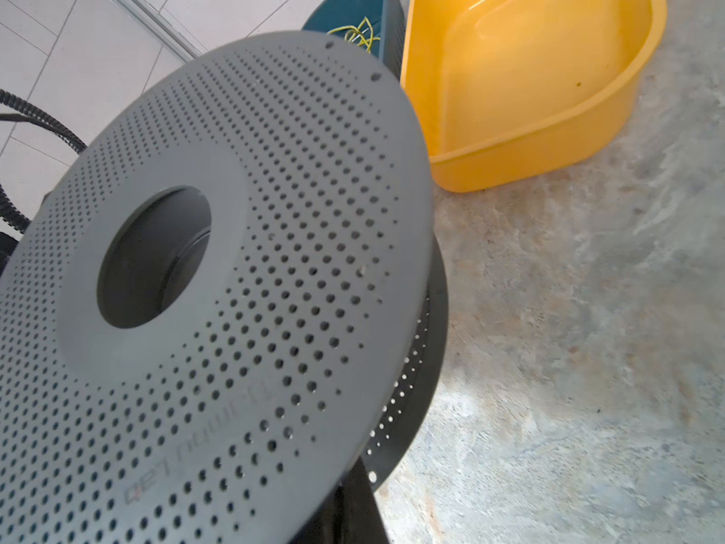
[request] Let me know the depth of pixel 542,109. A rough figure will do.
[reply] 28 centimeters
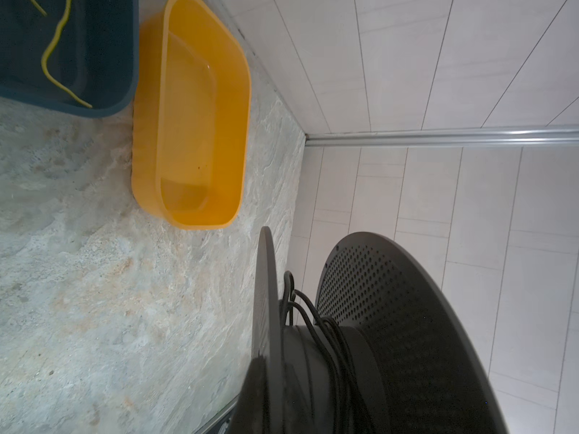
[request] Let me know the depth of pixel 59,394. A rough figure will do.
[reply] 22 centimeters
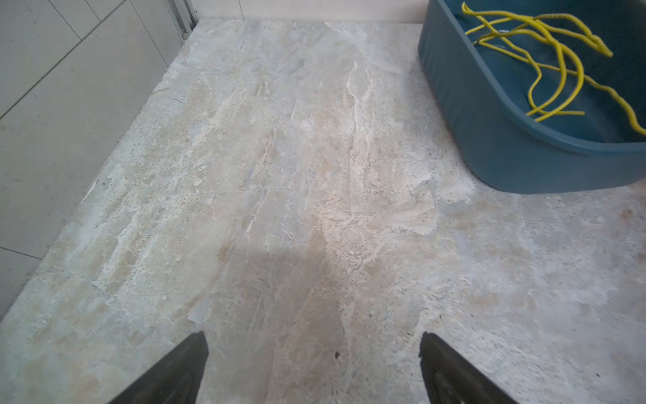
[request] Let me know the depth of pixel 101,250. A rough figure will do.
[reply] 19 centimeters
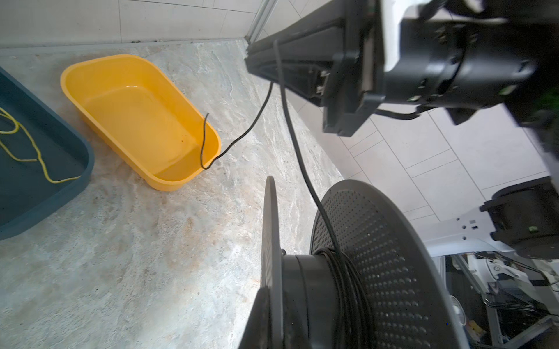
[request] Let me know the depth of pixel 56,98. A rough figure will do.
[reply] 34 centimeters
